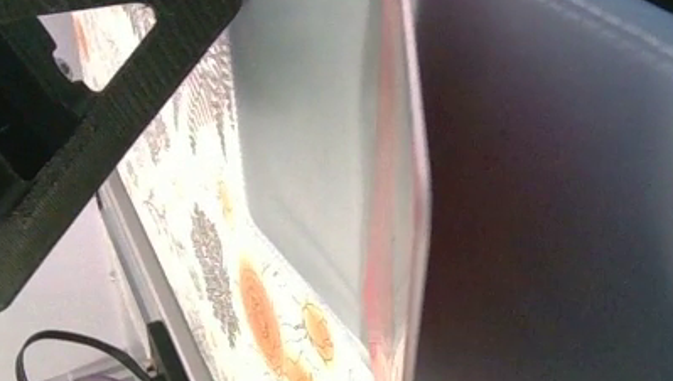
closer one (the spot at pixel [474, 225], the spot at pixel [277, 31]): spot at pixel [474, 225]
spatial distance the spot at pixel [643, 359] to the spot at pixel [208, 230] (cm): 22
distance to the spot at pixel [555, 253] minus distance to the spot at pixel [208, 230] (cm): -20
